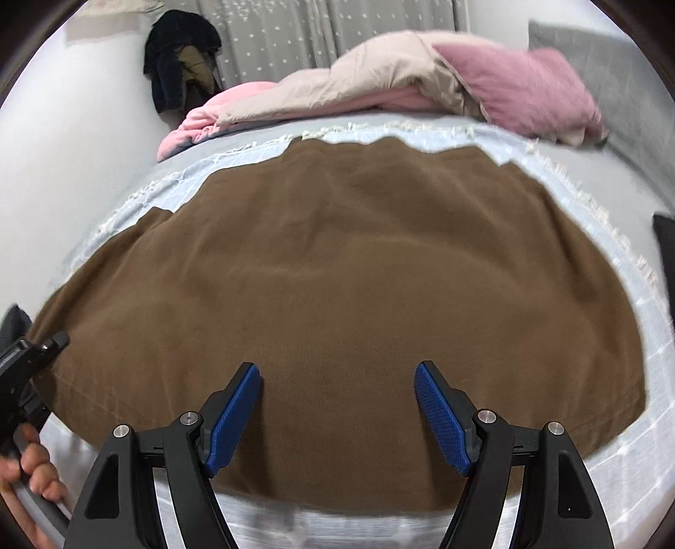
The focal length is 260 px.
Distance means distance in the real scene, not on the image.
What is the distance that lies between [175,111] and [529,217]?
2135mm

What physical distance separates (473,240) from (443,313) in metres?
0.076

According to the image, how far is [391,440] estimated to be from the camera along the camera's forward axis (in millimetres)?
114

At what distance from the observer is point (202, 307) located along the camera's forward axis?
0.569 feet

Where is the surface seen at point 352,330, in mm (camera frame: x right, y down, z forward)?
(8, 21, 150)

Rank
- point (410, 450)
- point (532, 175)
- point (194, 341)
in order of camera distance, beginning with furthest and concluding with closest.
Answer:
point (532, 175), point (194, 341), point (410, 450)

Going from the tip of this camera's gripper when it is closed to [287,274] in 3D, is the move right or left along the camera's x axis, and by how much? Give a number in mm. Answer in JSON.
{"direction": "left", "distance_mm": 37}

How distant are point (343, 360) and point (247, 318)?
0.228 ft

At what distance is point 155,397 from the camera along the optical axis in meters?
0.133

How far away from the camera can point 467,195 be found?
8.07 inches

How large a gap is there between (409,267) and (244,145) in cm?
65.3

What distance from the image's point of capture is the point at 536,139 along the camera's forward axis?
493mm

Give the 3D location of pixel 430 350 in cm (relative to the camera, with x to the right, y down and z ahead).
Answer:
(5.2, 3.3, 14.1)

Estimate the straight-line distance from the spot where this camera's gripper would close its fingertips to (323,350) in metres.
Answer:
0.018

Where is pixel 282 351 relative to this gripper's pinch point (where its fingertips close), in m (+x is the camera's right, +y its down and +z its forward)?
(-0.034, -0.003, 0.017)

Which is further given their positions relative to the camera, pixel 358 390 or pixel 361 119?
pixel 361 119

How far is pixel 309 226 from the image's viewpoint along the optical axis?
20.2 centimetres

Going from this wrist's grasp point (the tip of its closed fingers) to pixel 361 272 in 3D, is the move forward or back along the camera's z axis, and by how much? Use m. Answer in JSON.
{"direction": "forward", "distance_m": 0.043}

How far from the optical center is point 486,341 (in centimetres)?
14.1

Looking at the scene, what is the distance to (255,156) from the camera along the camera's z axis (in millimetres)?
503

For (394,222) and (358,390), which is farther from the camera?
(394,222)

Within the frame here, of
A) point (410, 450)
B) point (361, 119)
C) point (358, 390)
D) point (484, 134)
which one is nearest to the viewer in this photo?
point (410, 450)

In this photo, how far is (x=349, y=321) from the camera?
0.154 meters

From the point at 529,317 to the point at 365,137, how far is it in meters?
0.503

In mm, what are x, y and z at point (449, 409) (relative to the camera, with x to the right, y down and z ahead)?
(38, 40, 77)

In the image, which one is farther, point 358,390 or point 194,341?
point 194,341

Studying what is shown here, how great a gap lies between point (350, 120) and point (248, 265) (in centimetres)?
62.7
